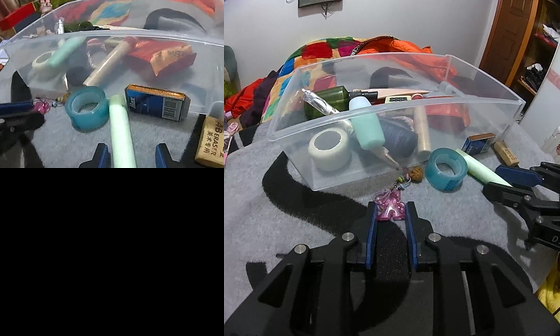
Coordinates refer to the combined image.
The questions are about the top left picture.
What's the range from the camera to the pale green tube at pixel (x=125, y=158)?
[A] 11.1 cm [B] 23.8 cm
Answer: A
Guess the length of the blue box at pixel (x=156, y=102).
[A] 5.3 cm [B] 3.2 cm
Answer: A
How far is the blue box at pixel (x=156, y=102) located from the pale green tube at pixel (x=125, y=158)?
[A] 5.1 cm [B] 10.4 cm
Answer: A
